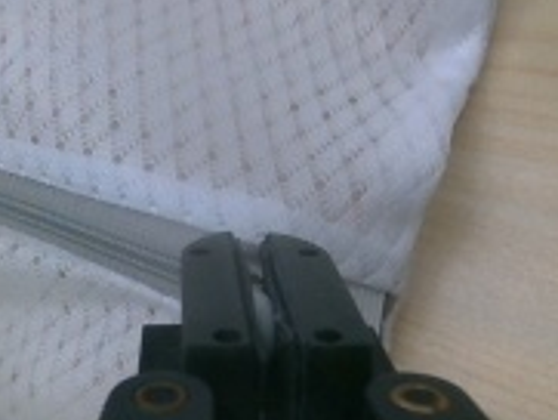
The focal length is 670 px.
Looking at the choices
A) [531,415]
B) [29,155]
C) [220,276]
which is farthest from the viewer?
[29,155]

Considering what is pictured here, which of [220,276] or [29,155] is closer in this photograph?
[220,276]

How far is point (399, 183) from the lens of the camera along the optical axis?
4.84 inches

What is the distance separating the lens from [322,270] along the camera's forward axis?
0.093 metres

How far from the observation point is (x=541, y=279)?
0.134 m

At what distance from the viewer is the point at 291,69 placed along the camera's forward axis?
146mm

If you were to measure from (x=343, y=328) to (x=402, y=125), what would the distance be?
0.061 m

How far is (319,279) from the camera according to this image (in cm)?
9.0

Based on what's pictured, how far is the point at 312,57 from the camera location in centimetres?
14.6

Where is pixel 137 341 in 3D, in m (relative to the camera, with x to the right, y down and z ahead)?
(-0.030, 0.028, 0.139)

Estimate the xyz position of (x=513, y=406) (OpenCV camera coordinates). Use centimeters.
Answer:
(4.3, 3.7, 12.9)

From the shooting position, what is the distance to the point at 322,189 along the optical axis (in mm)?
125

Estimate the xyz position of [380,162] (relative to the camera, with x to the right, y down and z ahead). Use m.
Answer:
(0.018, -0.008, 0.125)

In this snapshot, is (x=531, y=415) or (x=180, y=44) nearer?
(x=531, y=415)

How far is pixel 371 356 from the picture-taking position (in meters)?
0.076

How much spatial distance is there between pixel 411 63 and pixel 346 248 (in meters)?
0.042

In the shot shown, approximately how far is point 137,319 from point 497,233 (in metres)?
0.076

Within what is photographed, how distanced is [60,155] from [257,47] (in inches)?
2.01

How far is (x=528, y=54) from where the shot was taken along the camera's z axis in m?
0.150

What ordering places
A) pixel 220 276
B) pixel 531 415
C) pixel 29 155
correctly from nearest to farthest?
pixel 220 276 → pixel 531 415 → pixel 29 155

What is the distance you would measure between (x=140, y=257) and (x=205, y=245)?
0.040 metres

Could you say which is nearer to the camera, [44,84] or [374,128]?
[374,128]

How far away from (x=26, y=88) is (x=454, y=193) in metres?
0.103
